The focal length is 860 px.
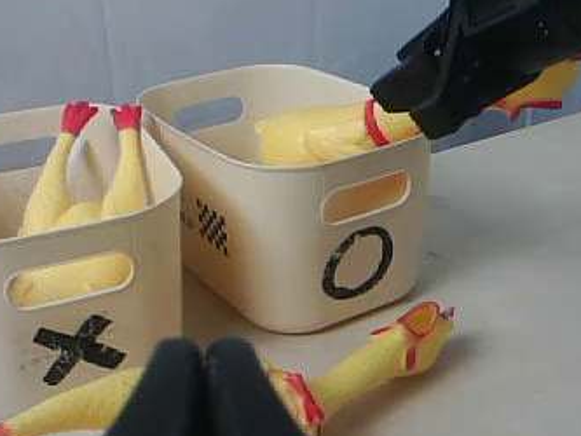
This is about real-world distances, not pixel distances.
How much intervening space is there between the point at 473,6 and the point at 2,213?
0.44 m

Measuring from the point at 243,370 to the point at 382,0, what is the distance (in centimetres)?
97.0

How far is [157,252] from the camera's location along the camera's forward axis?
0.55 metres

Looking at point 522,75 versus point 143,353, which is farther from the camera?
point 143,353

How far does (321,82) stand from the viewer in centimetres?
78.2

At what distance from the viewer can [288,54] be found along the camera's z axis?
994 mm

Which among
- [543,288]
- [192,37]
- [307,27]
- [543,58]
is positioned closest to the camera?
[543,58]

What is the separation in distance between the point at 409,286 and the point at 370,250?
0.07 metres

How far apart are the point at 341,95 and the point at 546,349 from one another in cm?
26.8

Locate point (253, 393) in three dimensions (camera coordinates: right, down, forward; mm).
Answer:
(-4, 20, 100)

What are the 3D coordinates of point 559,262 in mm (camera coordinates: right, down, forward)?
(224, 36, 760)

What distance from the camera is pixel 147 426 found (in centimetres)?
9.0

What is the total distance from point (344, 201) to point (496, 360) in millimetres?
152

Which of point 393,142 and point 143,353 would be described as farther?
point 393,142

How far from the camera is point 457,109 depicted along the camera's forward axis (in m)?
0.52

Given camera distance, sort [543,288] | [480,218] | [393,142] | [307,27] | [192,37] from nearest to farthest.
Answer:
[393,142] < [543,288] < [480,218] < [192,37] < [307,27]

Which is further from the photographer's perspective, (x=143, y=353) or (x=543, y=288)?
(x=543, y=288)

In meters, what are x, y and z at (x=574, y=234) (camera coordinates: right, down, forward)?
(0.252, 0.014, 0.806)

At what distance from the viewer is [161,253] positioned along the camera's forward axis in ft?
1.81

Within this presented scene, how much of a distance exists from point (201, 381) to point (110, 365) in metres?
0.48

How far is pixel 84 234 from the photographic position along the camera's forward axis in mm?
507

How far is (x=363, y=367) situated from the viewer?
566mm

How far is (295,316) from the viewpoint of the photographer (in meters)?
0.65
